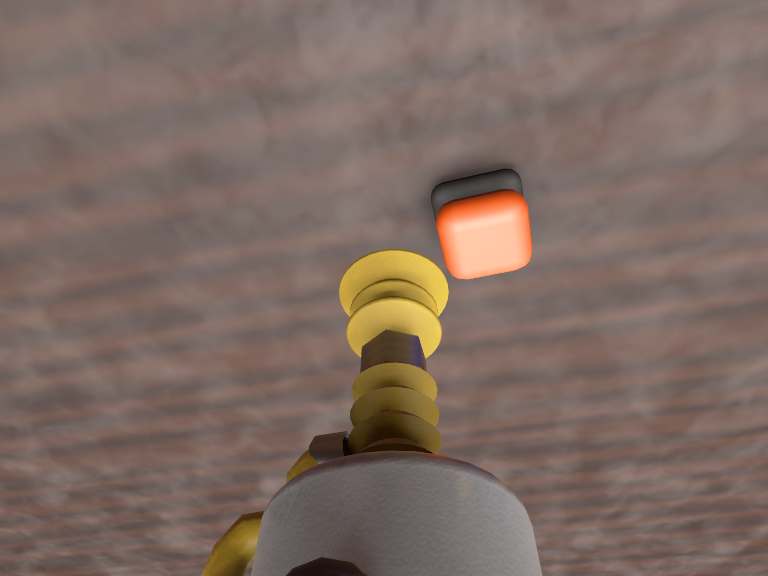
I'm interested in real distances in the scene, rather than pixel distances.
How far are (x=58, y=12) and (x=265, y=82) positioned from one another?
104 mm

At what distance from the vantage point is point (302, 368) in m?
0.437

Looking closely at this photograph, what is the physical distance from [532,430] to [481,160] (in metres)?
0.272

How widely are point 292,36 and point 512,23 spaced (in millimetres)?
111

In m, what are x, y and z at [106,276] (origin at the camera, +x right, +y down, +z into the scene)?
(-0.192, -0.008, 0.379)

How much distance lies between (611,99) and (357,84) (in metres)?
0.138

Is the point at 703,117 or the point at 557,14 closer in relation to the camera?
the point at 557,14

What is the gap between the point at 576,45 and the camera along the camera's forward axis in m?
0.279

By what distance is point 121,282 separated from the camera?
15.04 inches

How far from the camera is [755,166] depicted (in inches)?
12.65

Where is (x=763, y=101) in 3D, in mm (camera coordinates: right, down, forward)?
(206, -101, 297)

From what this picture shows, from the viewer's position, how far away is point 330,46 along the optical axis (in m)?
0.281

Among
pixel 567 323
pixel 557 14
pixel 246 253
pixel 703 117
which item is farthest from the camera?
pixel 567 323

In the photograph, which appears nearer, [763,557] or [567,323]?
[567,323]

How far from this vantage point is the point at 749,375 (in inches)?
17.23

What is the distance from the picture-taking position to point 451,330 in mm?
409

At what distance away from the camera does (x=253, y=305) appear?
39.5 centimetres

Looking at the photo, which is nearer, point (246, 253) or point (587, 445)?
point (246, 253)

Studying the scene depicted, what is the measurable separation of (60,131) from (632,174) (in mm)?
333

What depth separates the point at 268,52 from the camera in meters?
0.283

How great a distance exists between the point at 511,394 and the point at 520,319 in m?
0.085

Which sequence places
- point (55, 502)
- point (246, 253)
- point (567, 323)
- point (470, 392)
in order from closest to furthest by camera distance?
point (246, 253), point (567, 323), point (470, 392), point (55, 502)

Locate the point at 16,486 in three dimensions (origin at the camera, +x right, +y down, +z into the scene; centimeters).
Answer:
(-37.2, 20.1, 55.4)
